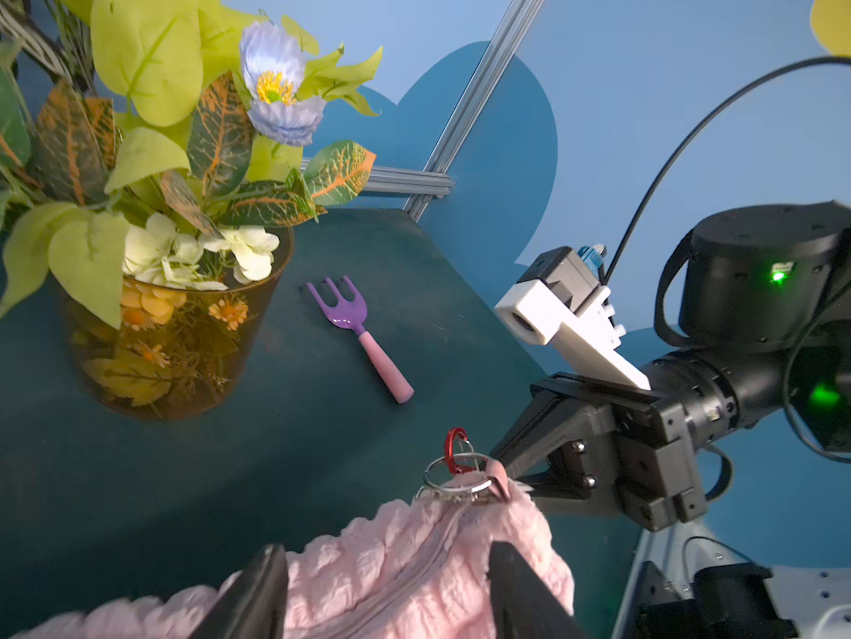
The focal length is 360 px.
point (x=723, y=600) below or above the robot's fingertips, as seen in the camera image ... Below
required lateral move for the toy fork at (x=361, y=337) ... Left
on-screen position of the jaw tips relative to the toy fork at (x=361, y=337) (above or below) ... Below
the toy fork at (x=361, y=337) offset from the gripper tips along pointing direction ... 364 millimetres
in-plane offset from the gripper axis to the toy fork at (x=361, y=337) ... Left 36 millimetres and down 115 millimetres
